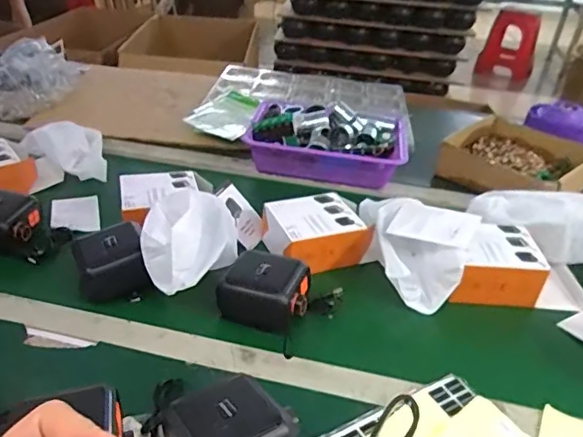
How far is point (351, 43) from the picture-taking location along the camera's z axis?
2556 mm

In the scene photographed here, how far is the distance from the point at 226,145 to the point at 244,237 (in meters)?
0.31

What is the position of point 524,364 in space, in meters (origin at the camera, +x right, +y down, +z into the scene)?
(0.279, 0.176, 0.672)

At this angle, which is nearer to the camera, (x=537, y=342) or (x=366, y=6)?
(x=537, y=342)

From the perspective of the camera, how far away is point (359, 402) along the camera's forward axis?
0.54m

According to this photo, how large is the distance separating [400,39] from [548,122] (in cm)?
152.8

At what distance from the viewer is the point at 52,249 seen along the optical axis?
71.1 cm

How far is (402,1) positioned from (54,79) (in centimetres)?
184.3

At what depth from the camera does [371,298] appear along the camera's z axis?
698 millimetres

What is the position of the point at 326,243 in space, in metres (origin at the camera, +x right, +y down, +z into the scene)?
(0.044, 0.033, 0.704)

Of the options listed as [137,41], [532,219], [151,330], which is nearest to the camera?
[151,330]

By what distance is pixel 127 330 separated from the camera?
590mm

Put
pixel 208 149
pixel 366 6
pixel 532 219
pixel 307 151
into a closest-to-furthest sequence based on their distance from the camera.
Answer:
pixel 532 219, pixel 307 151, pixel 208 149, pixel 366 6

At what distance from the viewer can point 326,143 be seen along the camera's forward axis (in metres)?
0.91

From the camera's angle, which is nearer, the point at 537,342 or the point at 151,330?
the point at 151,330

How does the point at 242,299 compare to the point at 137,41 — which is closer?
the point at 242,299

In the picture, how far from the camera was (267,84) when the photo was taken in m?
1.29

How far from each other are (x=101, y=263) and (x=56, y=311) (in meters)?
0.08

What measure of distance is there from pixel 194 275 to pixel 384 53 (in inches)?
88.43

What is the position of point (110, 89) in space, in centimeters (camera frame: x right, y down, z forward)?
(-41.5, -29.4, 116.9)

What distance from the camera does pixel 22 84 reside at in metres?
1.09

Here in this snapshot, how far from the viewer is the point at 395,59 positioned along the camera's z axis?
8.470ft

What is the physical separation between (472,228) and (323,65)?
2.08 meters
